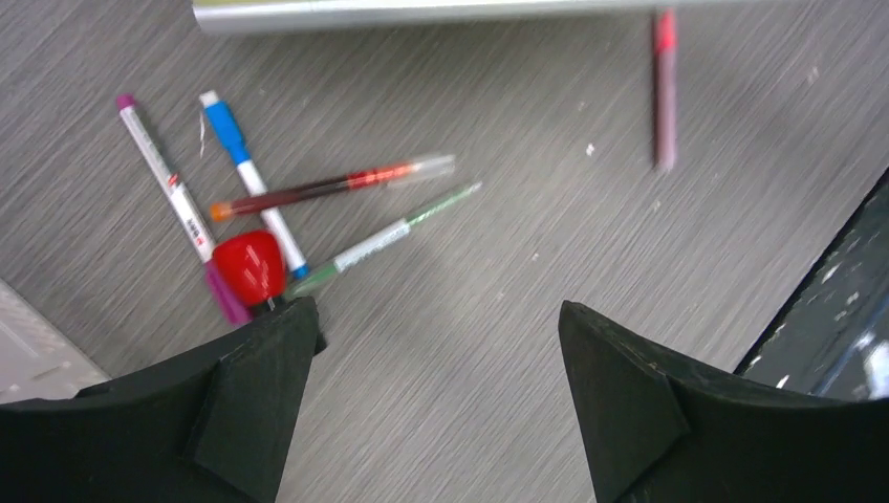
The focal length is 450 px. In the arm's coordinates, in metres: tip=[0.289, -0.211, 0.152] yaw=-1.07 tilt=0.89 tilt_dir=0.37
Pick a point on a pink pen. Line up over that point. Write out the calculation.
Pink pen: pixel (236, 313)
Going straight down, the gripper lands at: (404, 283)
Offset right in the picture ≈ -0.096 m
Offset up in the picture ≈ -0.016 m
Picture right, in the arm's axes = (cos(yaw), sin(yaw)) = (cos(-1.07), sin(-1.07)) = (0.480, -0.877)
Picture up, in the arm's axes = (-sin(yaw), cos(yaw)) = (0.877, 0.480)
Move = offset right × picture right + offset up × picture up = -0.096 × (0.480, -0.877) + (-0.016) × (0.877, 0.480) = (-0.060, 0.077) m
Goal = tip + move = (0.289, -0.211) + (-0.060, 0.077) = (0.229, -0.134) m
Length of the move = √((-0.060)² + 0.077²) = 0.098 m
Already lined up (within 0.02 m)? 0.098 ≥ 0.02, so no
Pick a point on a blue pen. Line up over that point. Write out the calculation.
Blue pen: pixel (217, 110)
Going straight down, the gripper lands at: (404, 283)
Offset right in the picture ≈ -0.105 m
Offset up in the picture ≈ 0.097 m
Picture right, in the arm's axes = (cos(yaw), sin(yaw)) = (cos(-1.07), sin(-1.07)) = (0.480, -0.877)
Picture up, in the arm's axes = (-sin(yaw), cos(yaw)) = (0.877, 0.480)
Move = offset right × picture right + offset up × picture up = -0.105 × (0.480, -0.877) + 0.097 × (0.877, 0.480) = (0.035, 0.139) m
Goal = tip + move = (0.289, -0.211) + (0.035, 0.139) = (0.324, -0.072) m
Length of the move = √(0.035² + 0.139²) = 0.143 m
Already lined up (within 0.02 m)? 0.143 ≥ 0.02, so no
